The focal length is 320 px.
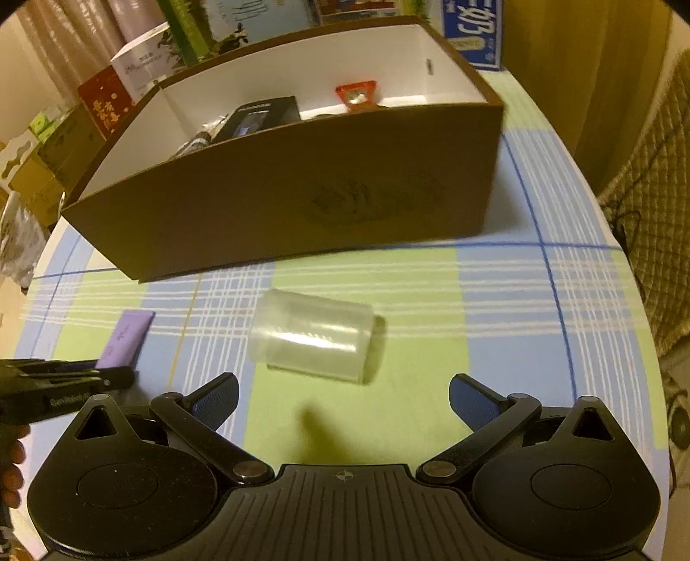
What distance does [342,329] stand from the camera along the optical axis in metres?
0.198

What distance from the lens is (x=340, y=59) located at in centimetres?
30.4

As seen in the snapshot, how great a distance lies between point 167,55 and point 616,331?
2.106ft

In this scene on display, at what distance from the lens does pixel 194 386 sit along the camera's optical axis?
221mm

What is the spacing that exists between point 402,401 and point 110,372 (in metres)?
0.224

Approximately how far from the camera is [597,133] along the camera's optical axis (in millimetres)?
529

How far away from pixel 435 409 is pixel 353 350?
6.3 centimetres

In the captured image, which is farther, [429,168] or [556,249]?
[556,249]

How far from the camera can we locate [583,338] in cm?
18.7

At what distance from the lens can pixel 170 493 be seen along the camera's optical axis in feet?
0.149

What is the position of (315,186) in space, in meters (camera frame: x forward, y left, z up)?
(0.194, 0.020, 0.072)

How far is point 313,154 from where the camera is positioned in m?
0.172

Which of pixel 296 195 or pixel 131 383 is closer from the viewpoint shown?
pixel 296 195

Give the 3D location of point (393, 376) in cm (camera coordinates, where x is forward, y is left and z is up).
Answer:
(20.3, -3.0, -4.8)

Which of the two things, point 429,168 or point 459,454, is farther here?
point 429,168

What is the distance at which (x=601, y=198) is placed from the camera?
0.616 m

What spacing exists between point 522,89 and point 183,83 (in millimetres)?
465
